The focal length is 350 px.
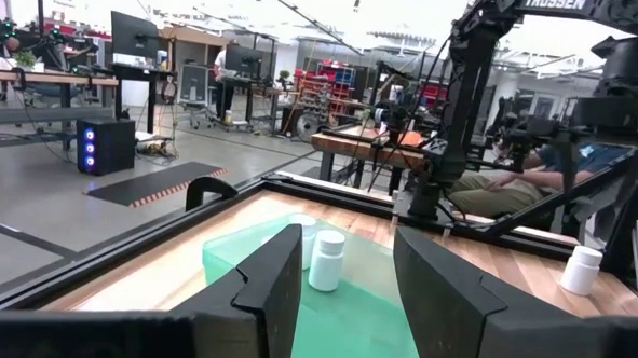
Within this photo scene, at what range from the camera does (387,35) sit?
486.9 cm

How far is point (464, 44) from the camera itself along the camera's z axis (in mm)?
651

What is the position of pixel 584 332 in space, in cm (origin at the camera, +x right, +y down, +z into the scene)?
(2.8, 1.7, 3.7)

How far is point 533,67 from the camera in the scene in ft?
14.131

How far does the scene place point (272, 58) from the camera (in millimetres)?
5282

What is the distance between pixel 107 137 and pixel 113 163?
25.8cm

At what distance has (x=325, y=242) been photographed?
1.474ft

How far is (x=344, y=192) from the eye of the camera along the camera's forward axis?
2.842 ft

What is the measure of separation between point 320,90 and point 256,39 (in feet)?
4.458

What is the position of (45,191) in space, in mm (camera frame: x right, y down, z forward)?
(-2138, 97, 2718)

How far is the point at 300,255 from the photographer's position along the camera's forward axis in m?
0.099

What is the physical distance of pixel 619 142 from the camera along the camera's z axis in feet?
1.440

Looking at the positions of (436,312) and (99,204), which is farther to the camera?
(99,204)

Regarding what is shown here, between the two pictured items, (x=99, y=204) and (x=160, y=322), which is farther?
(x=99, y=204)

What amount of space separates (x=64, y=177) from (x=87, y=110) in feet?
2.552

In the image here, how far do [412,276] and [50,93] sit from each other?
447.2 cm
